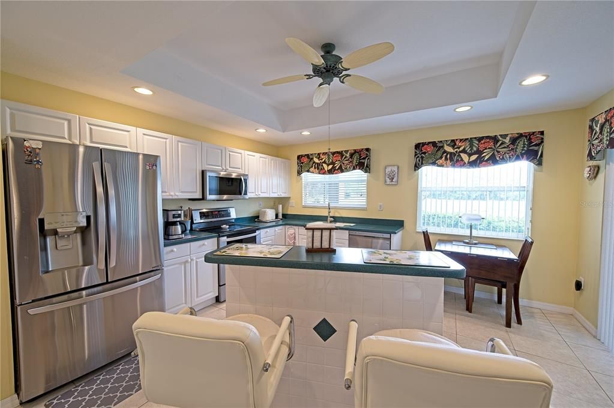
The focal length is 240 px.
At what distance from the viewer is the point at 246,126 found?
3.41m

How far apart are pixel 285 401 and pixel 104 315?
1641mm

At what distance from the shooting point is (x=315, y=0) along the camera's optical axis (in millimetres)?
1604

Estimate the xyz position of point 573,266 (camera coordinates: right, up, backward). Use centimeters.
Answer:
(315, -74, -278)

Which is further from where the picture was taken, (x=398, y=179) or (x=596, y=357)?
(x=398, y=179)

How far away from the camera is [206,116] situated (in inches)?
118

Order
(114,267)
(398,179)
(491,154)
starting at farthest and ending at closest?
(398,179) > (491,154) > (114,267)

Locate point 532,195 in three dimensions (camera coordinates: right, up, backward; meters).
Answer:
(2.83, 0.10, -2.95)

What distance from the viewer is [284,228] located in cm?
419

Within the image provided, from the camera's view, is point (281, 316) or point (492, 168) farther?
point (492, 168)

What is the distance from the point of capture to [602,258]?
2.28 meters

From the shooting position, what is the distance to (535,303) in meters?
2.97

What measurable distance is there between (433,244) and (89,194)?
4.03m

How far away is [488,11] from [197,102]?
104 inches

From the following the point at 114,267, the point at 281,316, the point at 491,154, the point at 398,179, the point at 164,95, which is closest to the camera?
the point at 281,316

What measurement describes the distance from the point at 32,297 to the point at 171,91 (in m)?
1.94

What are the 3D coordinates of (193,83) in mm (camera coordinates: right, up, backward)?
(-1188, 1267, -2463)

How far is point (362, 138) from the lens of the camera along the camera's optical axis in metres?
4.09

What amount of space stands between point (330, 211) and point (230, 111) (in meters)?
2.38

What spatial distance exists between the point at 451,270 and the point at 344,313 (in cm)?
65

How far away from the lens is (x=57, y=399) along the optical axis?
67.0 inches

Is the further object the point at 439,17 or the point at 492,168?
the point at 492,168

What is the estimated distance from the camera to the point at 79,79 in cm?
200
